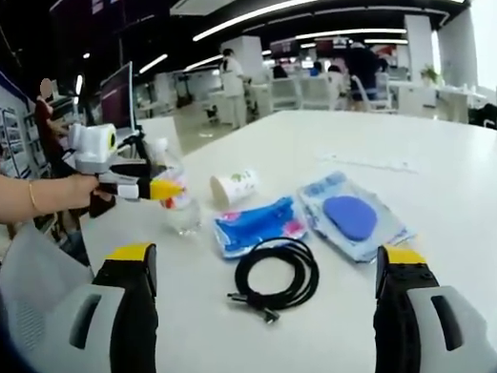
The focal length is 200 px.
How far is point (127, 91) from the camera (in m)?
0.536
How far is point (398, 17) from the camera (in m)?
3.591
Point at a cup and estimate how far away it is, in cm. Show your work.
Location: (233, 187)
Edges: (232, 175), (237, 203)
Apparent size = sqrt((237 - 232)^2 + (203 - 175)^2) = 28 px
Actual size: about 5.5 cm
Depth = focal length * actual size / apparent size = 200 * 5.5 / 28 = 39.3 cm
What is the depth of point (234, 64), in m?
3.319
